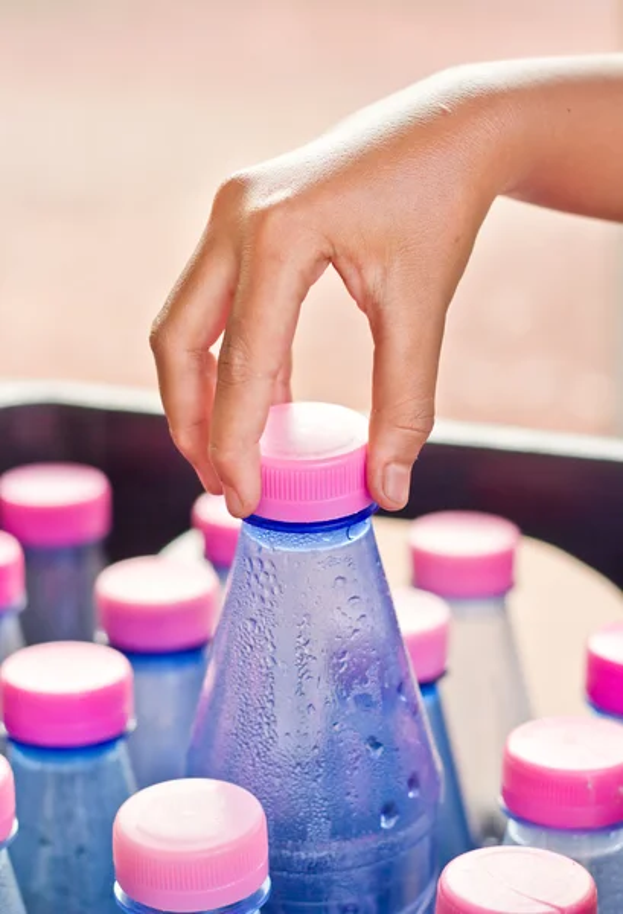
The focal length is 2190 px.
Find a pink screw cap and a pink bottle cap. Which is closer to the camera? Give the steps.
Pink screw cap: pixel (157, 604), depth ≈ 68.9 cm
Pink bottle cap: pixel (515, 884), depth ≈ 53.1 cm
Compare the depths: 53.1 < 68.9
Closer to the camera: pink bottle cap
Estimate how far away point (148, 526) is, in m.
0.837
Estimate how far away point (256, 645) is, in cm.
59.5
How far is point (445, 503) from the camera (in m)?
0.800
